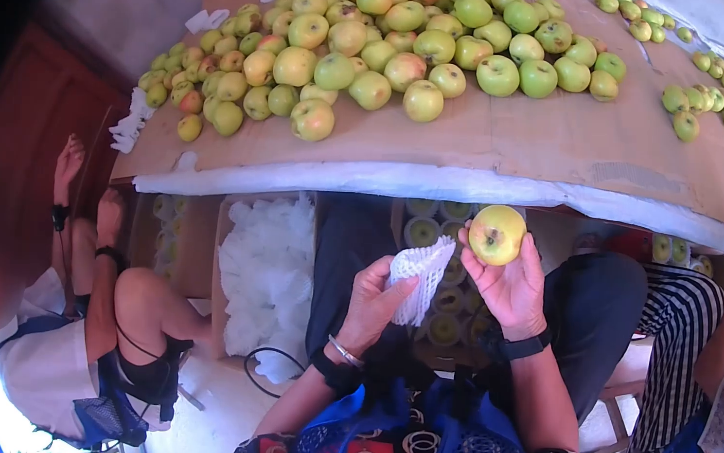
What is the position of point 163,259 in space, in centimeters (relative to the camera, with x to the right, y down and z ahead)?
(-65.2, 8.2, 80.5)

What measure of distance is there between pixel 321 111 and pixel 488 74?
0.830ft

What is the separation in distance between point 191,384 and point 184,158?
80.3 cm

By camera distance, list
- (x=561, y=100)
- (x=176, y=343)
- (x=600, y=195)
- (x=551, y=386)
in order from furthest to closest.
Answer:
(x=176, y=343) > (x=561, y=100) > (x=600, y=195) > (x=551, y=386)

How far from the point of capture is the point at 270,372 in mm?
516

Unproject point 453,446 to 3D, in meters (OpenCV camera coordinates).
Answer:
(0.069, 0.184, 0.192)

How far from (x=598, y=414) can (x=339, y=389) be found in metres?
0.829

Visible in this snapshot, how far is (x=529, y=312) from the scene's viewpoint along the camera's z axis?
27.9 cm

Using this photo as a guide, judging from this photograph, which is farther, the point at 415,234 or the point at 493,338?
the point at 415,234

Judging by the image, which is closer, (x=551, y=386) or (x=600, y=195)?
(x=551, y=386)

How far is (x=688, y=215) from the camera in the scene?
27.6cm

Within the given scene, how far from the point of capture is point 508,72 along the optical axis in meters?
0.367

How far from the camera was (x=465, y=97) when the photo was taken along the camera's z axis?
1.386 ft

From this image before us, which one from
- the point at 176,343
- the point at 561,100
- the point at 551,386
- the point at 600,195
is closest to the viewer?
the point at 551,386

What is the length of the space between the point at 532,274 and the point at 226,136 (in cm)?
53.0

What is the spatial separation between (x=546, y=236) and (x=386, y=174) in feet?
1.811

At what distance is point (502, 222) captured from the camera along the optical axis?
0.274m

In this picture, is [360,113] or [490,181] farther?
[360,113]

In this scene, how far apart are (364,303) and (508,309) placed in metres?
0.166

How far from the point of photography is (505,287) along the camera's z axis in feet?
1.024

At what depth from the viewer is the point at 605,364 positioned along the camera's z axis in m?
0.245

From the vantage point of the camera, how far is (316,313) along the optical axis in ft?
1.502

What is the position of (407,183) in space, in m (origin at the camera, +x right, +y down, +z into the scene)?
(0.063, -0.061, 0.412)
